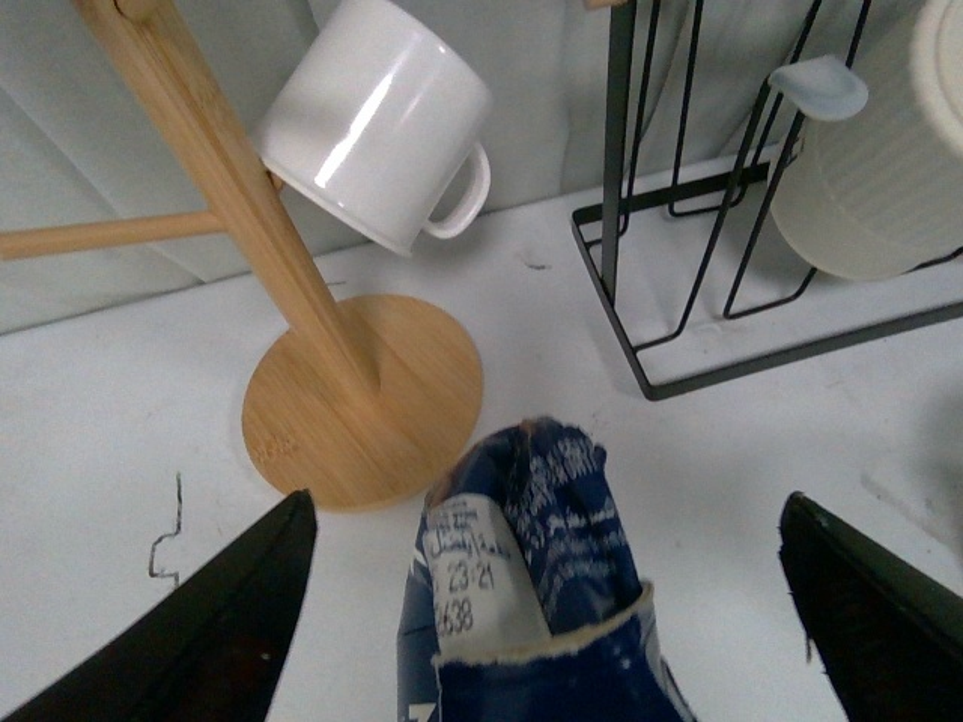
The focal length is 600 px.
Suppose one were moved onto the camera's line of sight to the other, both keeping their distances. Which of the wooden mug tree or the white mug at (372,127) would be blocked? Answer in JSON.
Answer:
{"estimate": "the wooden mug tree"}
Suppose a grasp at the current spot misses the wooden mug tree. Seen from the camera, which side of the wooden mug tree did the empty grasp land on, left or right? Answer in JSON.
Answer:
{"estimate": "right"}
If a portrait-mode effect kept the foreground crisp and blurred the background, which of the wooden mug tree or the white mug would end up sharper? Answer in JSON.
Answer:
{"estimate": "the white mug"}
